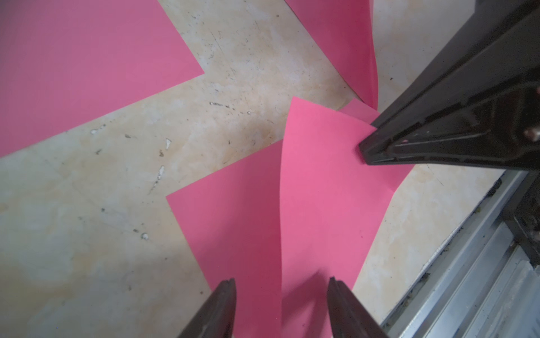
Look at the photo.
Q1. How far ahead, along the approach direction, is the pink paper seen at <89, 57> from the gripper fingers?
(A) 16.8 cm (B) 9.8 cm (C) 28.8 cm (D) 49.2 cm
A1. B

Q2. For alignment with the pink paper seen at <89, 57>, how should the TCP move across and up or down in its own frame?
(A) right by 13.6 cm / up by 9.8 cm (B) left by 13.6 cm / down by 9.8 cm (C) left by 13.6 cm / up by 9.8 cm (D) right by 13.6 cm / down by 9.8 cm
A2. C

